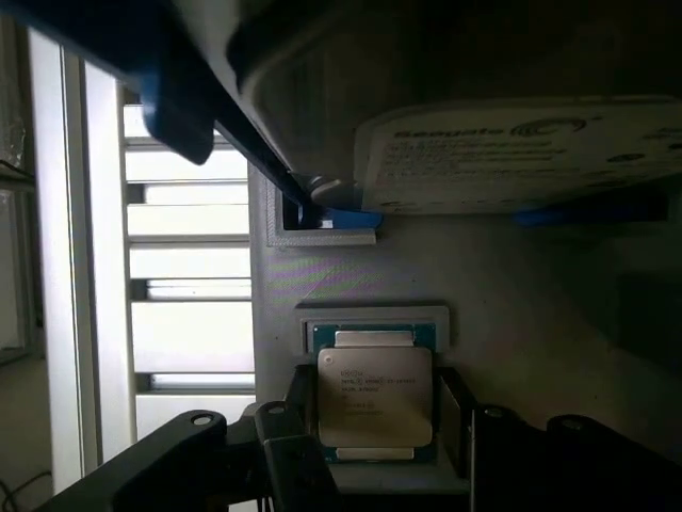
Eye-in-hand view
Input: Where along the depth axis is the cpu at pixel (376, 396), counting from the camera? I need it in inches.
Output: 6 in.
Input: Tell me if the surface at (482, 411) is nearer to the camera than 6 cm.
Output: No.
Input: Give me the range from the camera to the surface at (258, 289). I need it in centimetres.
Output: 17 cm.
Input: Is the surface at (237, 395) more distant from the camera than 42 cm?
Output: No.
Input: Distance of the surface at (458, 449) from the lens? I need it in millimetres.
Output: 113 mm.
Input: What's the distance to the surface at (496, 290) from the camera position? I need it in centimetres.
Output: 16 cm.
